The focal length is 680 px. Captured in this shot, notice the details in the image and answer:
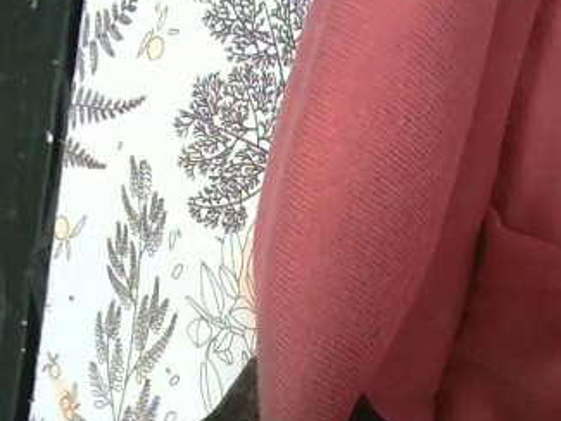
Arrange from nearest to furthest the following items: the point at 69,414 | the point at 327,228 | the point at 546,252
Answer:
the point at 327,228
the point at 546,252
the point at 69,414

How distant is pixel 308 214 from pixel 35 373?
7.80 inches

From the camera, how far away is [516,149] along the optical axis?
15.0 centimetres

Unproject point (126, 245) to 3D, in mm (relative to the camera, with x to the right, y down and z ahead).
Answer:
(-51, 12, 227)

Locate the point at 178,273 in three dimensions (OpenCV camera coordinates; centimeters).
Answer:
(-3.2, 2.0, 21.3)

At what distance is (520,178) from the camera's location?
0.149m

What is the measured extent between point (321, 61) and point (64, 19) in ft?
0.600

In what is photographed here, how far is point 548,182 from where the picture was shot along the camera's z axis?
14.5 cm

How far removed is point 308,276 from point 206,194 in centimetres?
12.1

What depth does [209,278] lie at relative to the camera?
0.677 ft

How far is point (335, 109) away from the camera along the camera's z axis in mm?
95

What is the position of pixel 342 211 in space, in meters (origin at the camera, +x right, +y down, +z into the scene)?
(0.008, 0.000, 0.092)

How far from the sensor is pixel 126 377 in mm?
224

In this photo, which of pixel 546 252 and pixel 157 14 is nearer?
pixel 546 252

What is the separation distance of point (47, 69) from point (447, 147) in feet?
0.652

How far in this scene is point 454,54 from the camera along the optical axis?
0.319ft

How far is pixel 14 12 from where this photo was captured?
27.0 cm

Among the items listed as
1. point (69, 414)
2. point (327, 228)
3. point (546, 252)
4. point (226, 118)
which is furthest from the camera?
point (69, 414)

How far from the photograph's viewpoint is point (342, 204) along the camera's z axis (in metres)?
0.092

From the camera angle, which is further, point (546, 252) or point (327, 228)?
point (546, 252)

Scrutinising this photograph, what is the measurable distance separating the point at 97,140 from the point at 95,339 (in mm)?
68

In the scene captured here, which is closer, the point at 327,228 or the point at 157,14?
the point at 327,228
